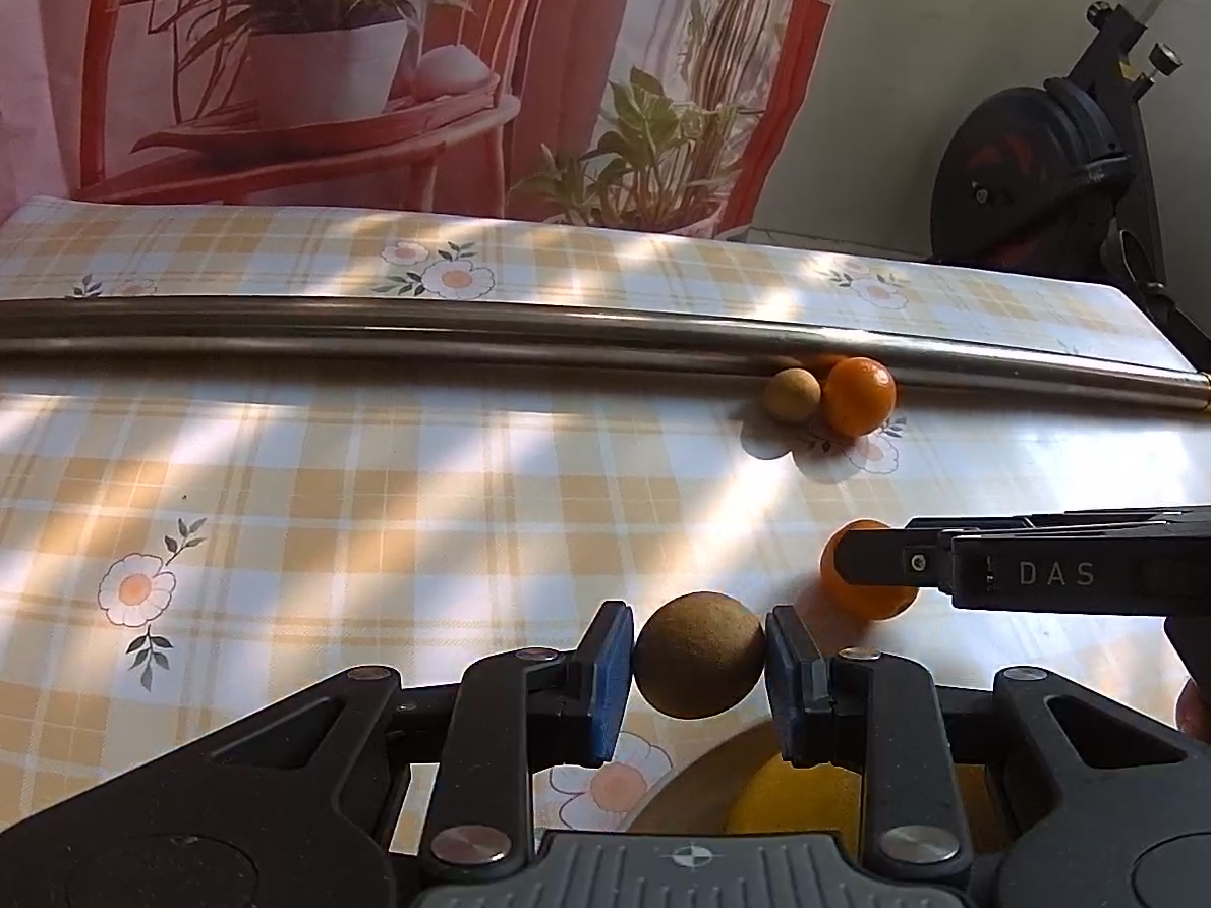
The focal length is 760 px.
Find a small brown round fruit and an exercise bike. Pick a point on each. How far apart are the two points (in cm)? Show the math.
Small brown round fruit: at (699, 649), depth ≈ 13.0 cm
Exercise bike: at (1044, 185), depth ≈ 112.7 cm
Gap across the image ≈ 74.9 cm
Depth gap = 112.7 − 13.0 = 99.7 cm
Straight-line distance = √(gap across the image² + depth gap²) = √(74.9² + 99.7²) = 124.7 cm
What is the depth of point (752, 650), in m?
0.132
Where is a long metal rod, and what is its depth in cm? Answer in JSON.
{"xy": [190, 323], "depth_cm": 27.1}
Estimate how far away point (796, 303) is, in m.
0.439
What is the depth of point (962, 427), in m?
0.387
